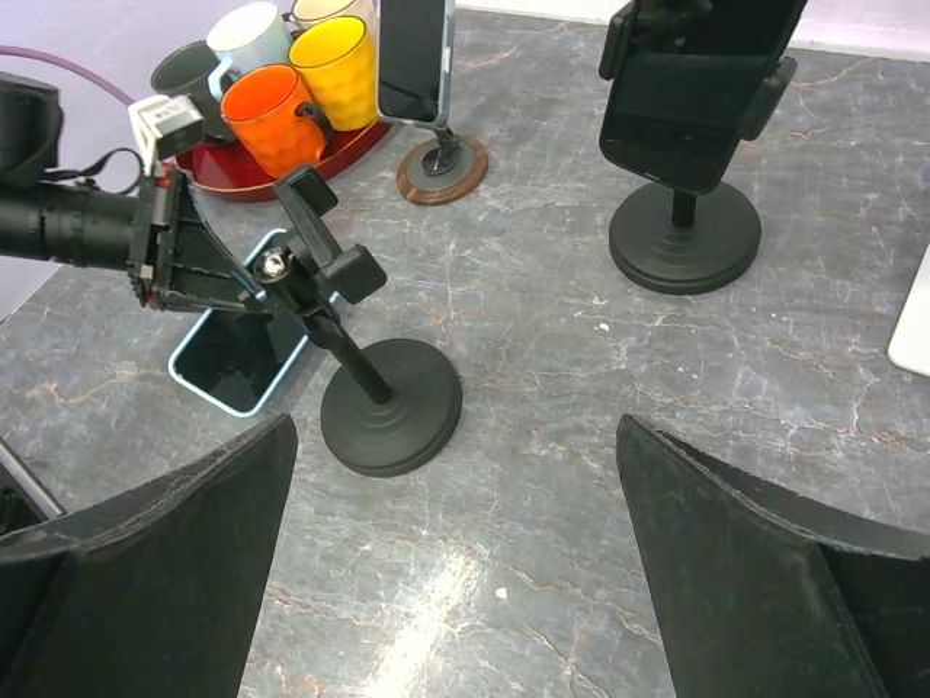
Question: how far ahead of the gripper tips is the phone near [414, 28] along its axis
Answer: 0.426 m

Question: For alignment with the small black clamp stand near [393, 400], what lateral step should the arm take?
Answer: left by 0.048 m

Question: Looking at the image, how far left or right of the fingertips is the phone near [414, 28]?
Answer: left by 0.035 m

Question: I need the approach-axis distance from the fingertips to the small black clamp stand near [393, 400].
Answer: 0.164 m

